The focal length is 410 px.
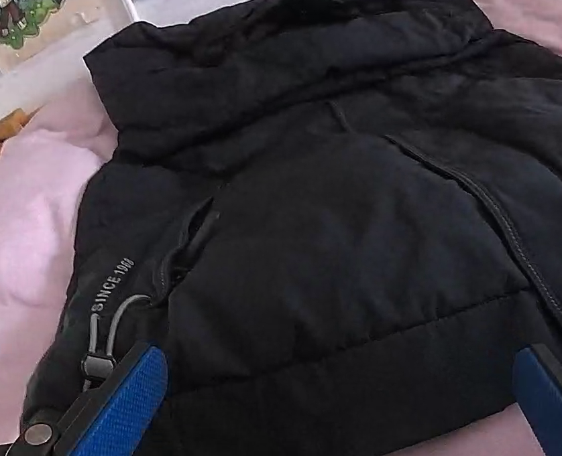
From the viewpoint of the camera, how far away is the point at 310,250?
5.79 inches

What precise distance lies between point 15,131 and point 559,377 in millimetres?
818

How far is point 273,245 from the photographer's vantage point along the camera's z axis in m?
0.156

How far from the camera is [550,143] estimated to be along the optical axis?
0.187 meters

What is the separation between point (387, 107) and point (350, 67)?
67 mm

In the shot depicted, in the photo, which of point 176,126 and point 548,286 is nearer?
point 548,286

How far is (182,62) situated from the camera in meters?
0.435

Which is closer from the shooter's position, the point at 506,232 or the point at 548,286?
the point at 548,286

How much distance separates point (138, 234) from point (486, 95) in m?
0.256

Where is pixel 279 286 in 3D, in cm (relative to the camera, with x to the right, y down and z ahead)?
(0.0, 2.0, 13.8)

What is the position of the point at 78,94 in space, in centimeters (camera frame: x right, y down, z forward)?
(-28.5, -18.0, 49.5)

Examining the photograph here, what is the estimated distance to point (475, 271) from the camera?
0.131 meters

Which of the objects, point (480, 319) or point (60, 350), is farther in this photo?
point (60, 350)

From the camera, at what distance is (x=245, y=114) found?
369 mm

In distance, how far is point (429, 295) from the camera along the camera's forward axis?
0.128 m

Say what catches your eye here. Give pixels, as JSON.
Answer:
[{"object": "black puffer jacket", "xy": [334, 191]}, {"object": "drawcord toggle", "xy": [100, 365]}]

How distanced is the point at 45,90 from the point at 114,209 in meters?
0.564

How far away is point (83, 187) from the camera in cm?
34.7
